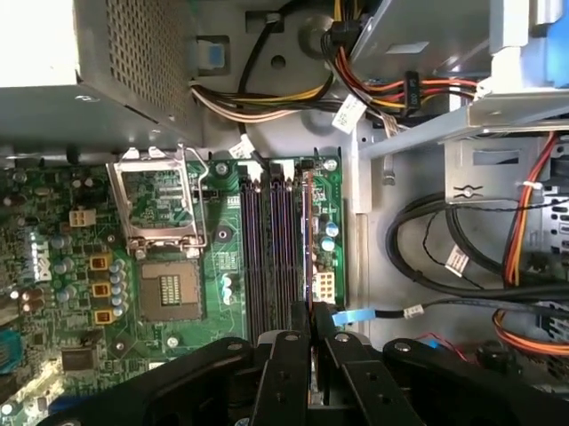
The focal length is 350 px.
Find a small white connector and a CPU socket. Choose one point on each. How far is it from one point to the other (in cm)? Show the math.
Small white connector: at (322, 286), depth ≈ 23.2 cm
CPU socket: at (167, 287), depth ≈ 23.8 cm
Offset across the image ≈ 10.4 cm
Depth offset = 23.8 - 23.2 = 0.6 cm
Straight-line distance = √(offset across the image² + depth offset²) = √(10.4² + 0.6²) = 10.4 cm
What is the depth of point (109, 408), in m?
0.078
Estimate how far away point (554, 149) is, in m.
0.203
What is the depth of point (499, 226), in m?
0.253
